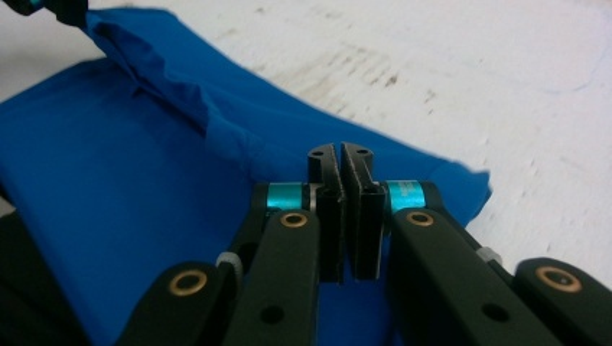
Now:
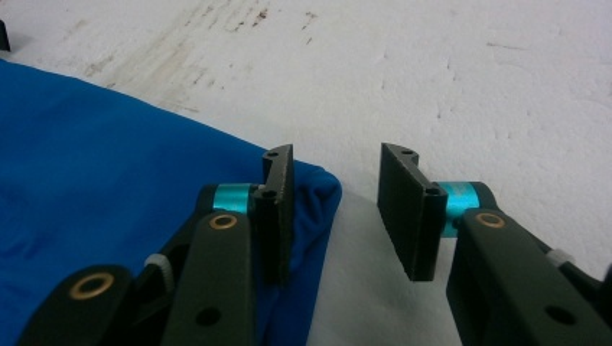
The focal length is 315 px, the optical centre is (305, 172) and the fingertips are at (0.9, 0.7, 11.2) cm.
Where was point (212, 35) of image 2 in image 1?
[351, 81]
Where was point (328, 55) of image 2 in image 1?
[445, 127]
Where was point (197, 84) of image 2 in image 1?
[340, 112]
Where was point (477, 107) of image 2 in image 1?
[550, 196]
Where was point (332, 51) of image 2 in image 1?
[448, 125]
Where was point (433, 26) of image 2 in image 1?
[524, 133]
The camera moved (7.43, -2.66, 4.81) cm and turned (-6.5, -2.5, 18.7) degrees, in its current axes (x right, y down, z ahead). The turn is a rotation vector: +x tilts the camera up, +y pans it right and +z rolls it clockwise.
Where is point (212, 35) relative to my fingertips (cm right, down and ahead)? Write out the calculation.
In image 1: (351, 81)
Lens distortion: small
With the camera's turn undone = (351, 81) rotated by (6.5, 2.5, -18.7) degrees = (328, 28)
Parallax in x = 328 - 212 = 116 px
Pixels from centre = 328 - 305 = 23 px
Depth = (focal length * move right - pixels from centre * move ahead) / parallax = (315 * 7.43 - 23 * 4.81) / 116 = (2340.45 - 110.63) / 116 = 2229.82 / 116 = 19.2 cm
Right of the camera = (x - centre x) * depth / focal length = (212 - 305) * 19.2 / 315 = -5.7 cm
Down from the camera = (y - centre y) * depth / focal length = (35 - 172) * 19.2 / 315 = -8.4 cm
Offset = (right, down, depth) - fingertips = (-5.7, -8.4, 19.2) - (0.9, 0.7, 11.2) = (-6.6, -9.1, 8.0) cm
Between the fingers? no
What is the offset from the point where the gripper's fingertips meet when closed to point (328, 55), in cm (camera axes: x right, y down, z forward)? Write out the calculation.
In image 1: (445, 127)
Lens distortion: small
With the camera's turn undone = (445, 127) rotated by (6.5, 2.5, -18.7) degrees = (437, 42)
Parallax in x = 437 - 328 = 109 px
Pixels from centre = 437 - 305 = 132 px
Depth = (focal length * move right - pixels from centre * move ahead) / parallax = (315 * 7.43 - 132 * 4.81) / 109 = (2340.45 - 634.92) / 109 = 1705.53 / 109 = 15.6 cm
Right of the camera = (x - centre x) * depth / focal length = (328 - 305) * 15.6 / 315 = 1.1 cm
Down from the camera = (y - centre y) * depth / focal length = (55 - 172) * 15.6 / 315 = -5.8 cm
Offset = (right, down, depth) - fingertips = (1.1, -5.8, 15.6) - (0.9, 0.7, 11.2) = (0.2, -6.5, 4.4) cm
Between the fingers? no
